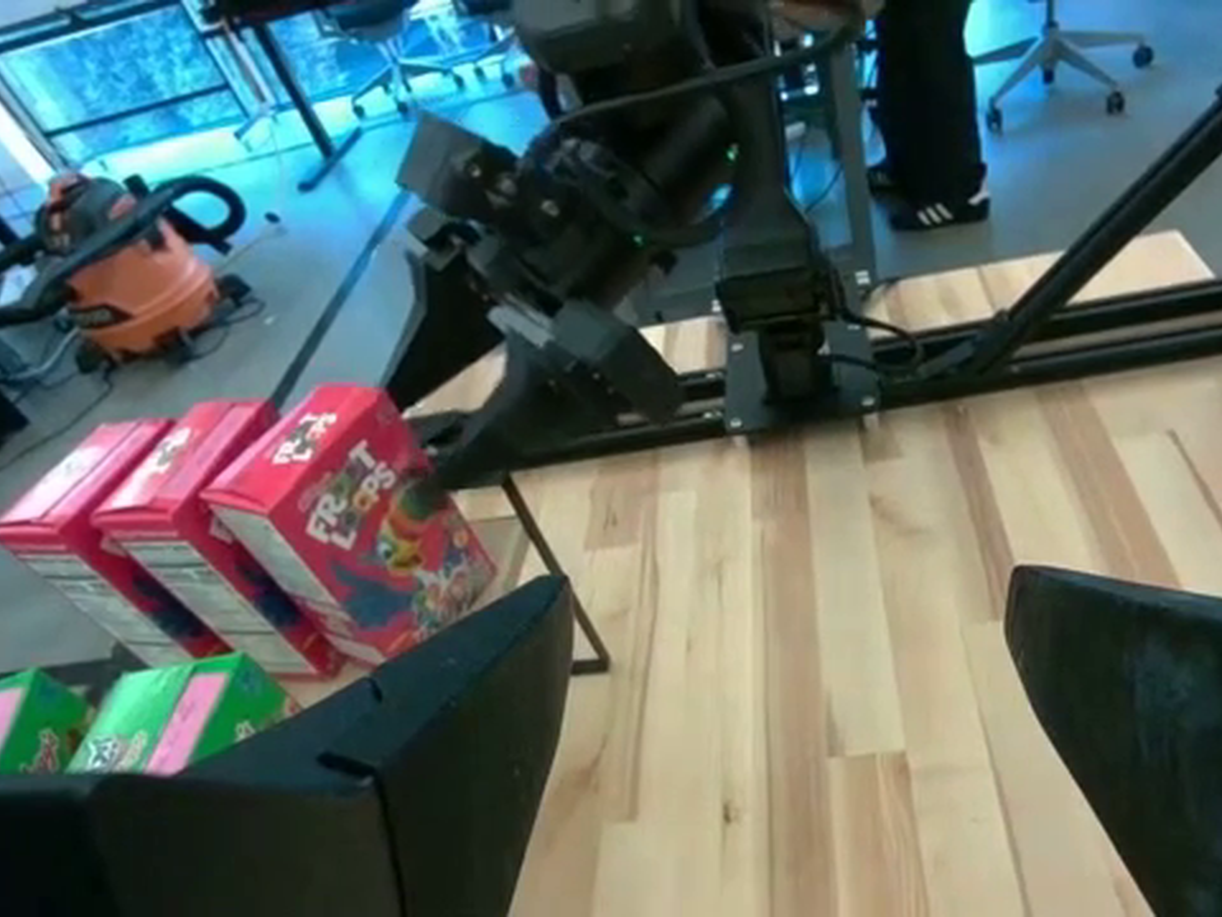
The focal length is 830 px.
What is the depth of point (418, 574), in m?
0.386
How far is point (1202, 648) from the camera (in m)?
0.073
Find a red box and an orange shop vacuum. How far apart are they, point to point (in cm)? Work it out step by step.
Red box: pixel (365, 546), depth ≈ 35.3 cm
Orange shop vacuum: pixel (123, 276), depth ≈ 295.0 cm
Offset in the image plane ≈ 210.4 cm
Depth offset = 295.0 - 35.3 = 259.7 cm
Distance = √(offset in the image plane² + depth offset²) = √(210.4² + 259.7²) = 334.2 cm
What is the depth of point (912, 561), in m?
0.565
